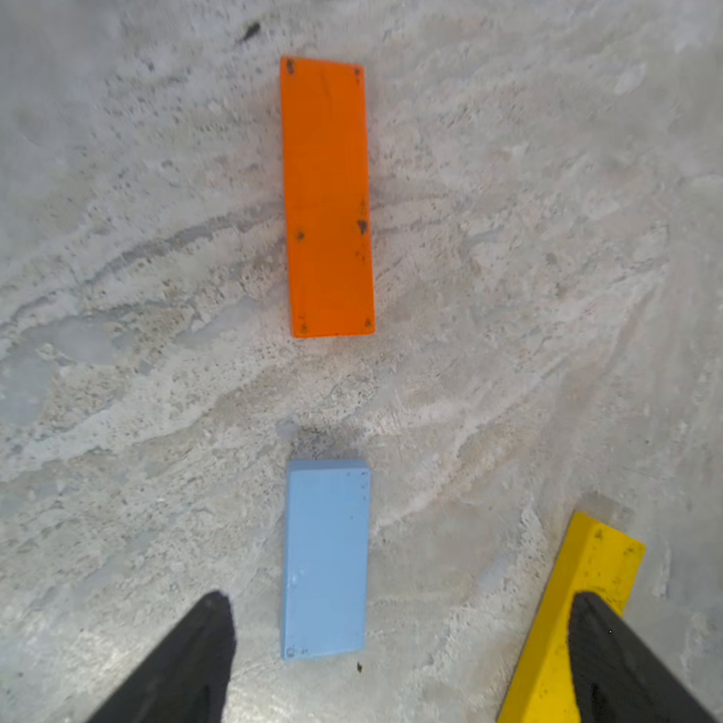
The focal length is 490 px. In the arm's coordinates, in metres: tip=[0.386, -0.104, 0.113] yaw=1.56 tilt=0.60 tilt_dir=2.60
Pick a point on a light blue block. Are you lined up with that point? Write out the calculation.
Light blue block: pixel (327, 558)
Going straight down, the gripper lands at: (330, 501)
Error right in the image ≈ -0.001 m
Error up in the image ≈ -0.019 m
Image right, in the arm's axes = (cos(yaw), sin(yaw)) = (cos(1.56), sin(1.56)) = (0.011, 1.000)
Image up, in the arm's axes = (-sin(yaw), cos(yaw)) = (-1.000, 0.011)
Move = error right × image right + error up × image up = -0.001 × (0.011, 1.000) + (-0.019) × (-1.000, 0.011) = (0.019, -0.001) m
Goal = tip + move = (0.386, -0.104) + (0.019, -0.001) = (0.405, -0.105) m
Distance to move = √(0.019² + (-0.001)²) = 0.019 m
Lined up (within 0.02 m)? 0.019 < 0.02, so yes
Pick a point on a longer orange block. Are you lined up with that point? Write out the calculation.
Longer orange block: pixel (327, 197)
Going straight down, the gripper lands at: (330, 501)
Error right in the image ≈ -0.003 m
Error up in the image ≈ 0.097 m
Image right, in the arm's axes = (cos(yaw), sin(yaw)) = (cos(1.56), sin(1.56)) = (0.011, 1.000)
Image up, in the arm's axes = (-sin(yaw), cos(yaw)) = (-1.000, 0.011)
Move = error right × image right + error up × image up = -0.003 × (0.011, 1.000) + 0.097 × (-1.000, 0.011) = (-0.097, -0.002) m
Goal = tip + move = (0.386, -0.104) + (-0.097, -0.002) = (0.289, -0.106) m
Distance to move = √((-0.097)² + (-0.002)²) = 0.097 m
Lined up (within 0.02 m)? 0.097 ≥ 0.02, so no
